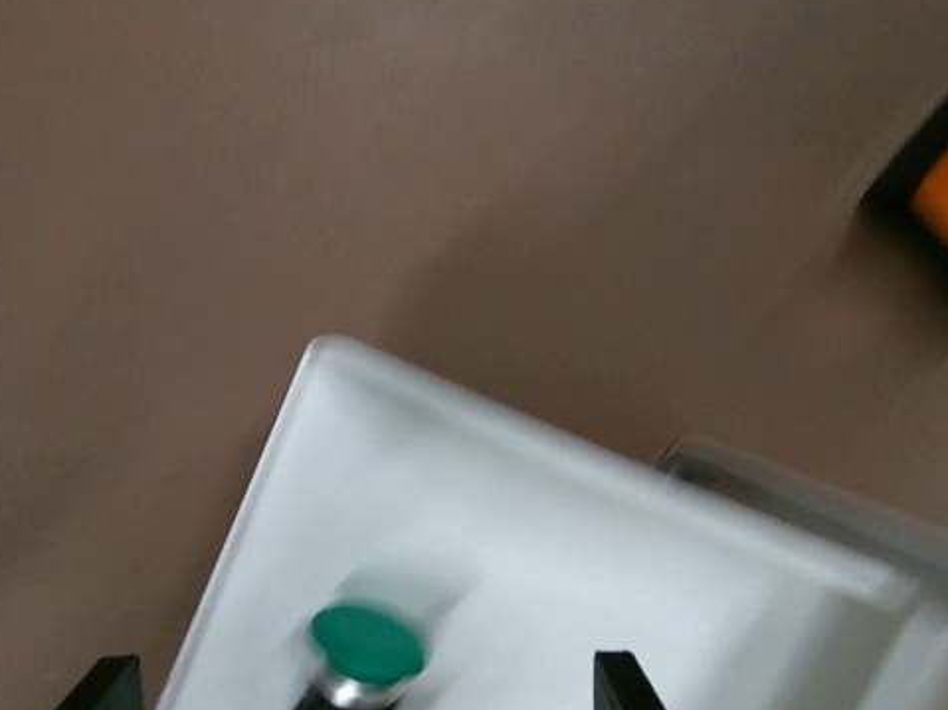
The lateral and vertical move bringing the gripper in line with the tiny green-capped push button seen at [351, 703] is 0.6 in to the left and 3.1 in down.
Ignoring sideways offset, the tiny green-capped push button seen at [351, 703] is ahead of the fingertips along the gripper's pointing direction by 5.0 in.
